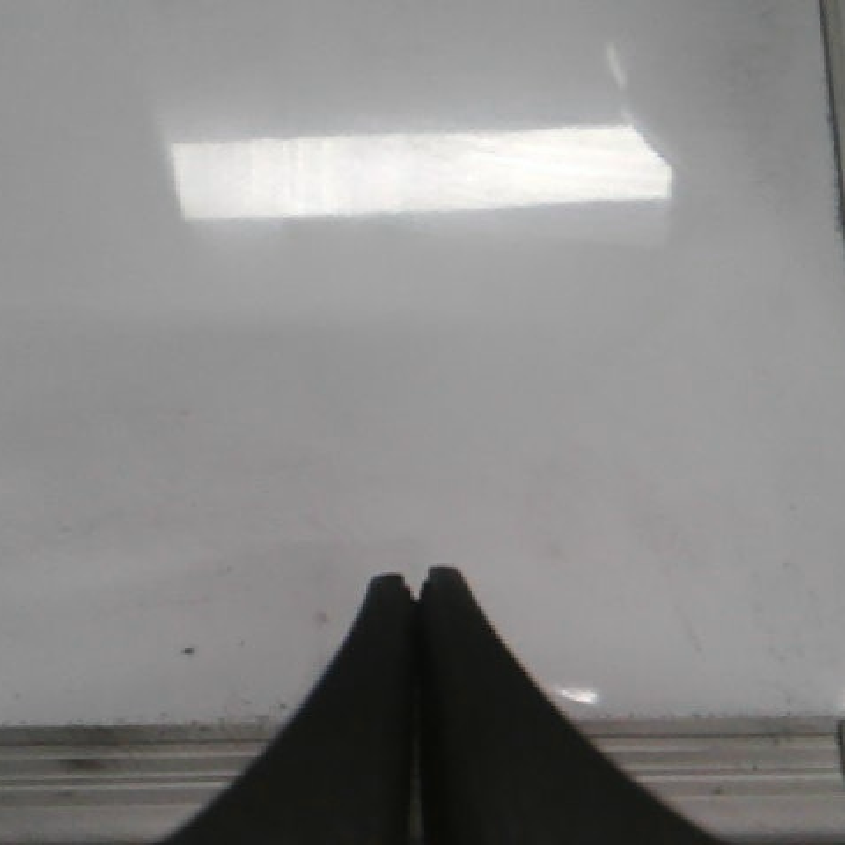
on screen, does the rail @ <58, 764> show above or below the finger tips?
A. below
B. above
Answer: A. below
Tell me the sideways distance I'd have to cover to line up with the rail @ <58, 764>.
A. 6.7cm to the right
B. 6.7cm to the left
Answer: B. 6.7cm to the left
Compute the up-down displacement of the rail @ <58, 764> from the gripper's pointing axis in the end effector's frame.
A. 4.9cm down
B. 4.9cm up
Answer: A. 4.9cm down
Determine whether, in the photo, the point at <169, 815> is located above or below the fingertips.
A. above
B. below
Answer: B. below
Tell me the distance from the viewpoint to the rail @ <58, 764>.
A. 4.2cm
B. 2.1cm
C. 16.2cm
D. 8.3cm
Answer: C. 16.2cm
